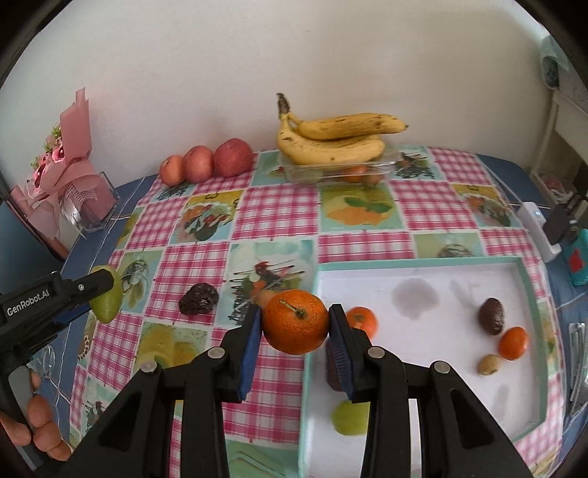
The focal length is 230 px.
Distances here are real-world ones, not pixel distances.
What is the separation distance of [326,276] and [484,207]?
30.7 centimetres

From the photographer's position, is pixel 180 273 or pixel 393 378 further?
pixel 180 273

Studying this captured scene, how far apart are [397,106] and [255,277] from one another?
0.418 m

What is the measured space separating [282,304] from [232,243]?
21.9 centimetres

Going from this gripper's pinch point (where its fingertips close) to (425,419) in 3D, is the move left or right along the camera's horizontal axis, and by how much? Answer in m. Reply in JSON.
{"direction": "right", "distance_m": 0.047}

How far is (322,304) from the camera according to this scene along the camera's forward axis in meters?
0.119

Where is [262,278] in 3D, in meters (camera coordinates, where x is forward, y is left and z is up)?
(0.277, 0.037, -0.032)

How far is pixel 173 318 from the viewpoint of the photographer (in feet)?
0.857

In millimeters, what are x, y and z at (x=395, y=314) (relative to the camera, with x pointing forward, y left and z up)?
(220, -112, -66)

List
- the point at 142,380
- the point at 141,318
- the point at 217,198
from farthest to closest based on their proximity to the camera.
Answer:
the point at 217,198 > the point at 141,318 > the point at 142,380

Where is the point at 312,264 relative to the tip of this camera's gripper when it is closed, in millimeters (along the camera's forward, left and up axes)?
(147, -22, 22)

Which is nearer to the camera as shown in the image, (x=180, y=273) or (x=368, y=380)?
(x=368, y=380)

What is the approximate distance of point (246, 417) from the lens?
0.183 m

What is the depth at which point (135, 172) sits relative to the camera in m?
0.516

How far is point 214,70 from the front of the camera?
1.044 ft

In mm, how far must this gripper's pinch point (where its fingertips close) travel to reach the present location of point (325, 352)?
109

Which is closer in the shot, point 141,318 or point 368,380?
point 368,380

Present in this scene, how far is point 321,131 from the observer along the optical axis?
315 mm

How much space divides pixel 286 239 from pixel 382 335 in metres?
0.170

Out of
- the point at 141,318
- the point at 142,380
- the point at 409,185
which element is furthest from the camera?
the point at 409,185

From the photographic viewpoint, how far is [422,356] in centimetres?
18.7

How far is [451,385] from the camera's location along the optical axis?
0.054m

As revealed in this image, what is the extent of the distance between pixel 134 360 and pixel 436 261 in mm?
407

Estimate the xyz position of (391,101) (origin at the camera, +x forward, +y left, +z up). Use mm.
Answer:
(341, -196, 298)

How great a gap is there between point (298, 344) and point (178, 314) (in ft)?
0.732

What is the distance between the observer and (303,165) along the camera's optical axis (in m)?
0.305

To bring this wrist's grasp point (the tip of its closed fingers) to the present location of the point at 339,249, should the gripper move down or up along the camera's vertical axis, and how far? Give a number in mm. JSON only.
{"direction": "up", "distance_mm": 41}
